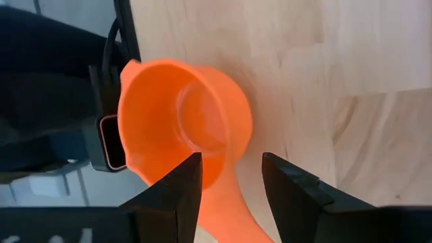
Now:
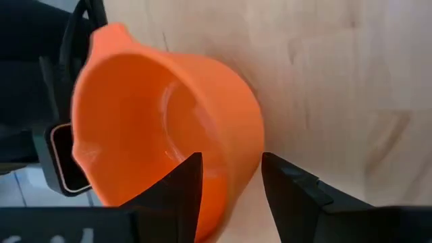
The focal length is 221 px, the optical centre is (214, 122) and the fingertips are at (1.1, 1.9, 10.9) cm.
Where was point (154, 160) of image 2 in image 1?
[175, 147]
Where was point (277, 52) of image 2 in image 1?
[270, 60]
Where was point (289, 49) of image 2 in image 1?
[278, 58]
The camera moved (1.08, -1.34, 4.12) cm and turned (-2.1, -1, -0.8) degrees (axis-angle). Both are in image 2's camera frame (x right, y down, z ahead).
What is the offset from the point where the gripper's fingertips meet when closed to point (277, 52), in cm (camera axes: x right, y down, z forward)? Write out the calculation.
Same point in image 1: (270, 60)
Lens distortion: small
Without the rotation = (270, 60) rotated by (2.1, 1, 0.8) degrees = (276, 52)
Parallax in x = 276 - 277 = -1 px, too small to triangulate
Depth ~ 10.2 cm
Right of the camera = (x - centre x) * depth / focal length = (277 - 214) * 10.2 / 221 = 2.9 cm
Down from the camera = (y - centre y) * depth / focal length = (52 - 122) * 10.2 / 221 = -3.2 cm
From the fingertips = (right, down, depth) - fingertips = (2.9, -3.2, 10.2) - (1.1, 1.9, 10.9) = (1.8, -5.1, -0.7) cm
Between the fingers? no
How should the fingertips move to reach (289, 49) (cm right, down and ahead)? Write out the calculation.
Same point in image 1: (278, 58)
Lens distortion: small
Without the rotation = (278, 58) rotated by (2.1, 1, 0.8) degrees = (284, 50)
Parallax in x = 284 - 289 = -5 px, too small to triangulate
Depth ~ 9.9 cm
Right of the camera = (x - centre x) * depth / focal length = (289 - 214) * 9.9 / 221 = 3.4 cm
Down from the camera = (y - centre y) * depth / focal length = (49 - 122) * 9.9 / 221 = -3.3 cm
From the fingertips = (right, down, depth) - fingertips = (3.4, -3.3, 9.9) - (1.1, 1.9, 10.9) = (2.3, -5.2, -1.0) cm
Between the fingers? no
